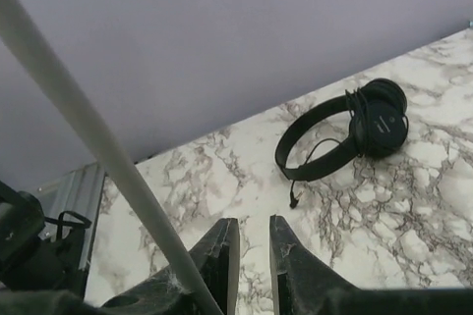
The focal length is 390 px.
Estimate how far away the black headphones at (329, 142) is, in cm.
51.6
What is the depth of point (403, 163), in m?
0.471
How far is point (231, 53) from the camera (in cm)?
67.5
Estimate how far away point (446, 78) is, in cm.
58.7
